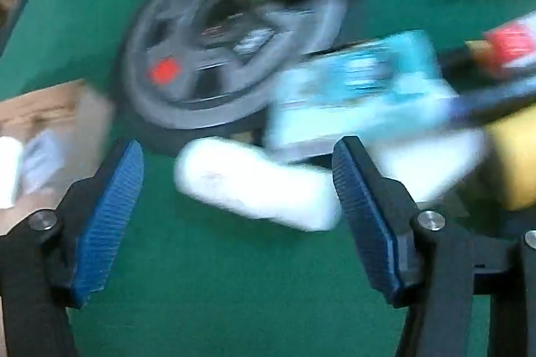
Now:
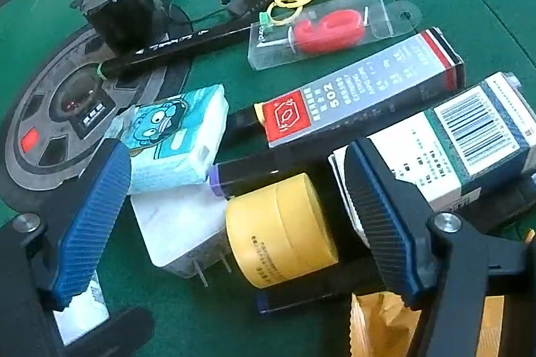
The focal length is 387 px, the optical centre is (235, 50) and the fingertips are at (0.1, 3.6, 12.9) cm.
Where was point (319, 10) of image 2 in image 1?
out of view
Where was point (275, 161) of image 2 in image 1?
[513, 91]
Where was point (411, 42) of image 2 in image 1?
out of view
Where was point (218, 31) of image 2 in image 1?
out of view
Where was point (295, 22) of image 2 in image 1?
out of view
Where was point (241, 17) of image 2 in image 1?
out of view
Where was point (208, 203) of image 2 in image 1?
[446, 136]
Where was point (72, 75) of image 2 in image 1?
out of view
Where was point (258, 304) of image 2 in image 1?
[507, 226]
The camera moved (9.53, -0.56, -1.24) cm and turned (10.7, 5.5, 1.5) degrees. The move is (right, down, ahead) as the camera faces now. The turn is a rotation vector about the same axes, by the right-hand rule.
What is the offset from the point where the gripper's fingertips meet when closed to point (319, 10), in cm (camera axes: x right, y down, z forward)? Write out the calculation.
Match in image 1: out of view, so can't triangulate
Depth by eye: about 22.7 cm
Right of the camera = (x - centre x) * depth / focal length = (319 - 235) * 22.7 / 387 = 4.9 cm
Down from the camera = (y - centre y) * depth / focal length = (10 - 50) * 22.7 / 387 = -2.3 cm
From the fingertips = (right, down, depth) - fingertips = (4.9, -2.3, 22.7) - (0.1, 3.6, 12.9) = (4.8, -5.9, 9.8) cm
Would closing now pinch that exact spot? no
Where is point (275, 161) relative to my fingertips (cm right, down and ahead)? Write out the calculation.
Match in image 1: (513, 91)
Lens distortion: too large to triangulate
Depth by eye: about 14.8 cm
Right of the camera: about 1.6 cm
Down from the camera: about 4.4 cm
From the fingertips = (right, down, depth) - fingertips = (1.6, 4.4, 14.8) - (0.1, 3.6, 12.9) = (1.5, 0.8, 1.9) cm
Would closing now pinch that exact spot? no
